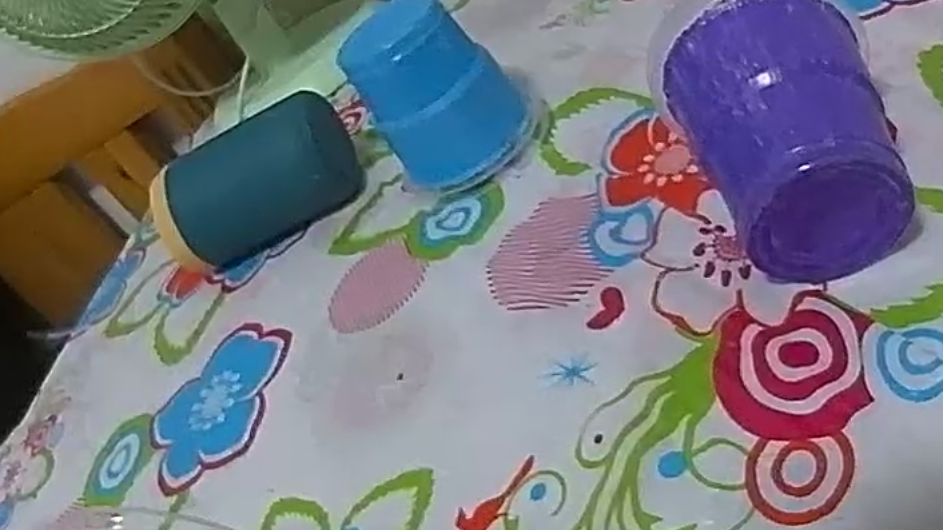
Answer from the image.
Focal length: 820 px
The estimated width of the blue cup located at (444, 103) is 5.9 centimeters.
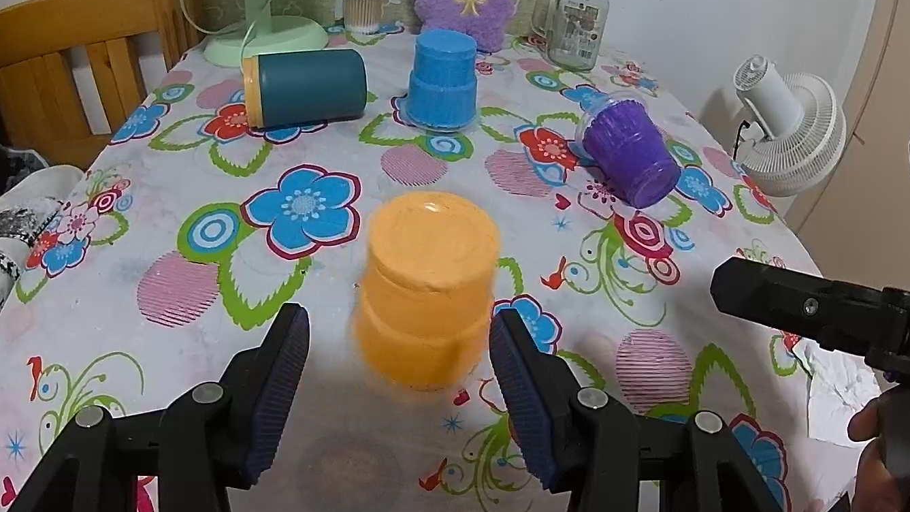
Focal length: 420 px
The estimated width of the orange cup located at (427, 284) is 5.4 centimeters.
